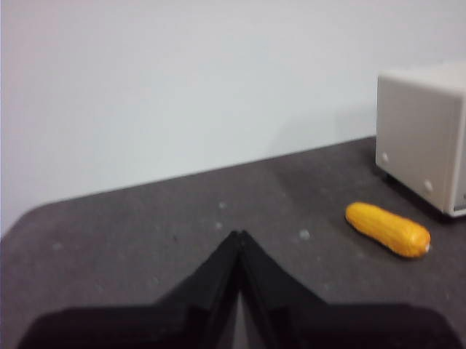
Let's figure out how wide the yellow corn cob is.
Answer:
~1.7 inches
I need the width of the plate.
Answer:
Not in the image
